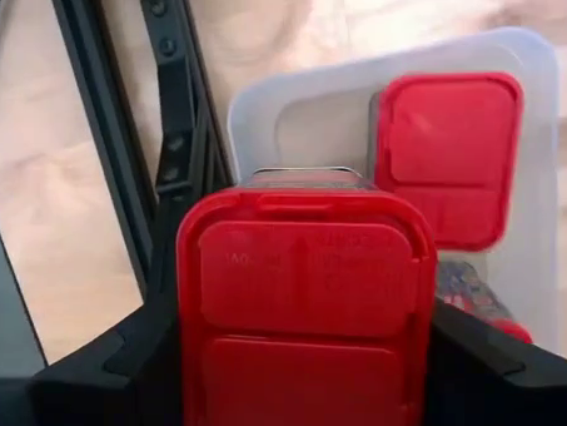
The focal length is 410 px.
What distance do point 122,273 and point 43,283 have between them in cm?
7.8

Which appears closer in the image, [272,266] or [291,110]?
[272,266]

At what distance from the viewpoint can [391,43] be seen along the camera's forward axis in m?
0.225

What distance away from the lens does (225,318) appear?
0.076 meters

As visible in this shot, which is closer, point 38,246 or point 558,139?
point 558,139

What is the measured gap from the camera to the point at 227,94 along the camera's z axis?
247 mm

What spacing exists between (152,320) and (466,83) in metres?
0.133

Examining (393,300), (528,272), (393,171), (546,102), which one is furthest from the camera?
(528,272)

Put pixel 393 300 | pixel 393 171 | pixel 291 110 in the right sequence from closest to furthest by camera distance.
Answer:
pixel 393 300
pixel 393 171
pixel 291 110

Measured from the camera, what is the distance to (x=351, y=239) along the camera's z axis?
72 millimetres

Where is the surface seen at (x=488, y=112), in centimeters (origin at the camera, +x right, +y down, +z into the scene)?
(7.2, -3.5, 14.9)

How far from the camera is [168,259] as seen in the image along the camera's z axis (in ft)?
0.597

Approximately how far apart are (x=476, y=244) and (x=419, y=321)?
0.330ft

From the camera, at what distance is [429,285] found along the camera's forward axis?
0.242 feet

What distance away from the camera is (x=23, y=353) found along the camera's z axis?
4.767ft

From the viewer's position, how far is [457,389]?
2.68 inches

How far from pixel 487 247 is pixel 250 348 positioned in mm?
122

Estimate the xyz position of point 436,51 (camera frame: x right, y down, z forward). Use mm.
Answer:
(60, -63, 167)

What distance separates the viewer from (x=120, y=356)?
60 millimetres

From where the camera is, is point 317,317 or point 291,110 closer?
point 317,317

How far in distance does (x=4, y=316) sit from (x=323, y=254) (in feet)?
5.770

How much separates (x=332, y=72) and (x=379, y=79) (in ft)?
0.065

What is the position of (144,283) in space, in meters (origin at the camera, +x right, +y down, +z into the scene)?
(-0.096, 0.049, 0.273)
